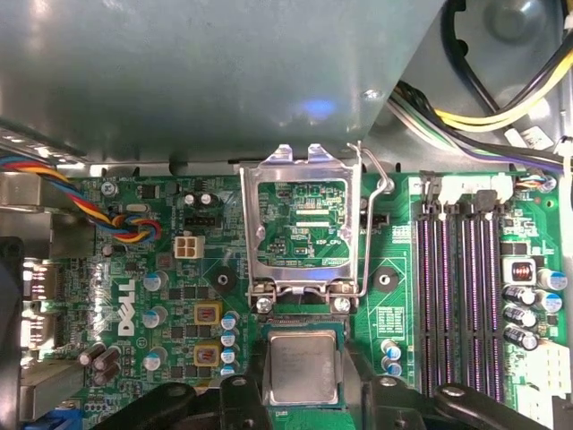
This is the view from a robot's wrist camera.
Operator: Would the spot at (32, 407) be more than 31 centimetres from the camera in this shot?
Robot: no
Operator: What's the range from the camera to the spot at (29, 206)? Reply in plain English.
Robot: Estimated at 14.4 centimetres.
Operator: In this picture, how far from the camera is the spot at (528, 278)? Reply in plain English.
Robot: Around 15.4 centimetres.
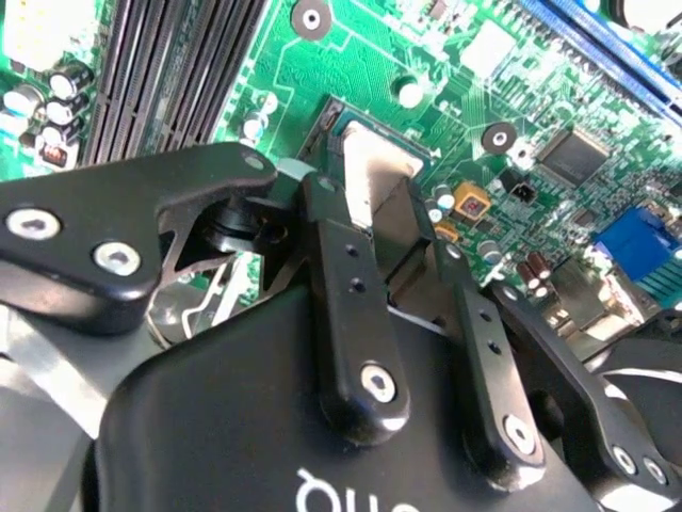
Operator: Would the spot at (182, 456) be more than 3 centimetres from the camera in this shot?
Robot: yes
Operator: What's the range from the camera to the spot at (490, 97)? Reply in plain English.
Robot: Estimated at 13.9 centimetres.
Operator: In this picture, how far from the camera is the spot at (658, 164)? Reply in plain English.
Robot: Around 15.5 centimetres.
